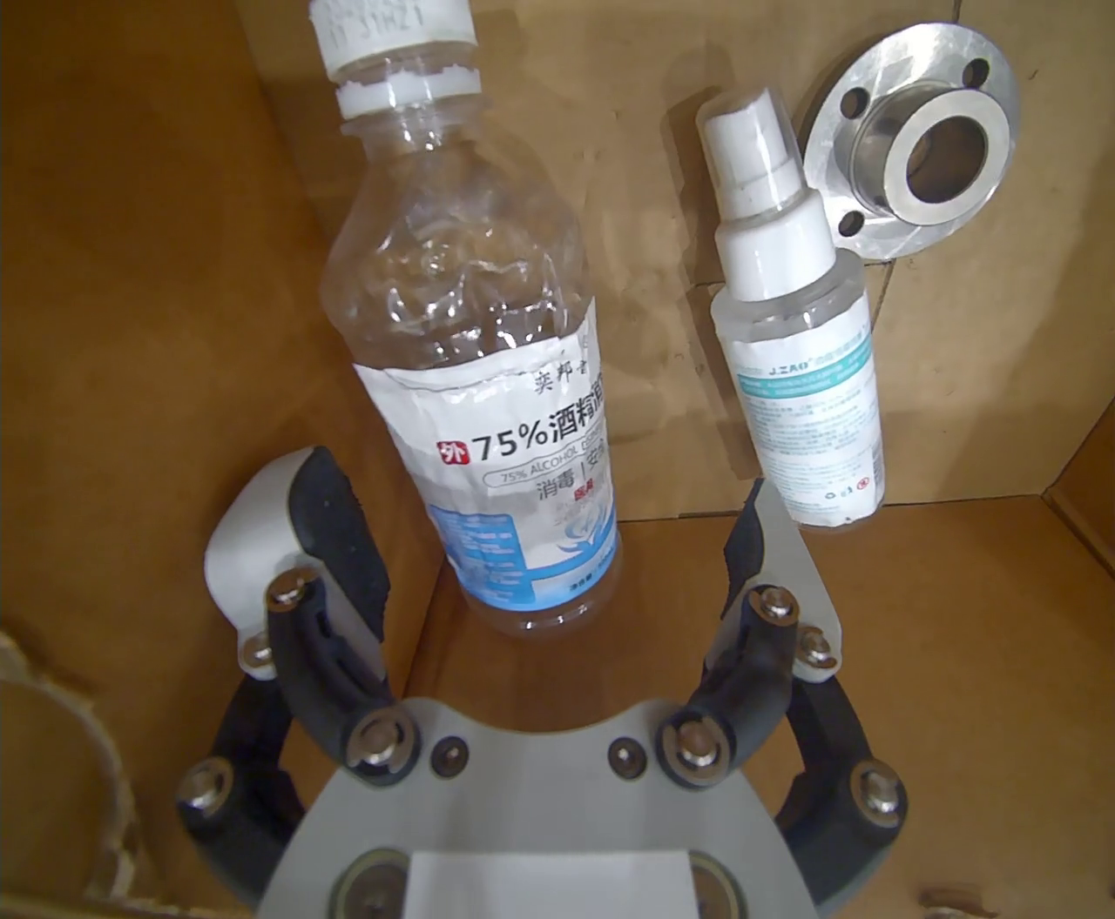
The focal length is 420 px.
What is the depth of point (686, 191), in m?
0.119
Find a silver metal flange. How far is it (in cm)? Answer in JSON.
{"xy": [911, 138], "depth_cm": 8.7}
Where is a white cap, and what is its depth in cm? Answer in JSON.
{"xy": [776, 247], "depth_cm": 9.9}
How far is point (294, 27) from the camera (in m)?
0.098
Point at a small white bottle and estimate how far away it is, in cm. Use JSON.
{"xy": [791, 317], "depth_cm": 10.5}
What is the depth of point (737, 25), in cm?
9.4
